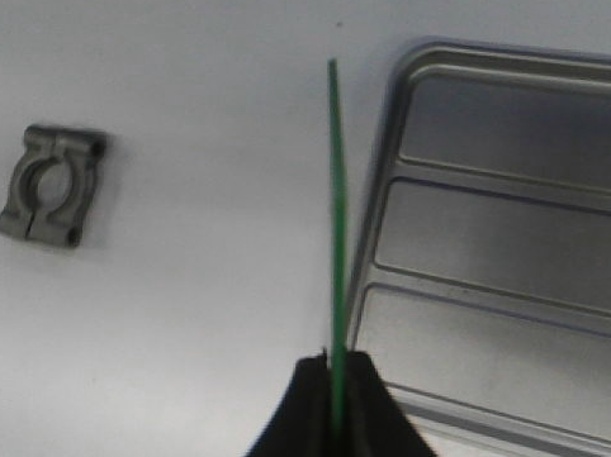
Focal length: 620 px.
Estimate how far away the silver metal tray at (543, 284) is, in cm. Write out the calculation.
True size ~ 14.8 cm
Edges: (536, 455), (578, 58)
Size in the image = sqrt((578 - 536)**2 + (455 - 58)**2) = 399 px
Depth = focal length * true size / size in the image = 620 * 14.8 / 399 = 23.0 cm
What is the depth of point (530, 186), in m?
0.24
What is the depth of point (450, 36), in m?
0.26
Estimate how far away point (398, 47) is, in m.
0.26
